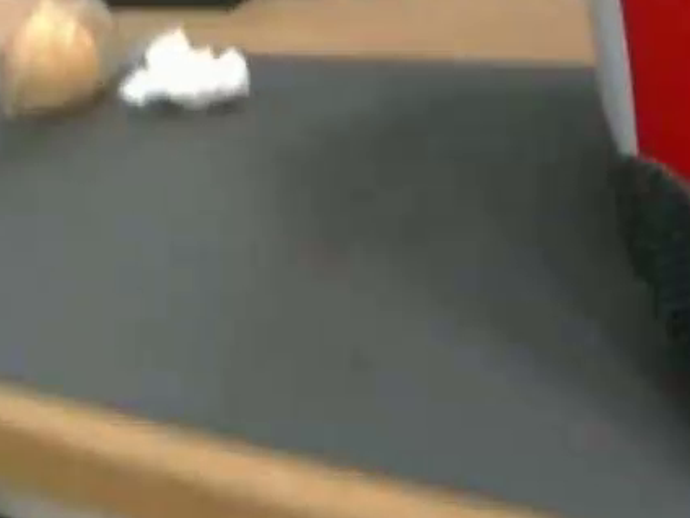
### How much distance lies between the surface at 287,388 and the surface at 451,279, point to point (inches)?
I get 3.6 in.

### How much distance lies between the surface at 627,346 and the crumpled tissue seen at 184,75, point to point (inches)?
I get 13.5 in.

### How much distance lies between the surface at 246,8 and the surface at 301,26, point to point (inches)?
I get 4.5 in.

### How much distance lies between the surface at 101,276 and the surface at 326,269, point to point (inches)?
I get 3.9 in.

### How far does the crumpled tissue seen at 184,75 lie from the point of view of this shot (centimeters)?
I'd estimate 54.2 cm.

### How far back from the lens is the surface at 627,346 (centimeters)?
Looks like 29.7 cm.

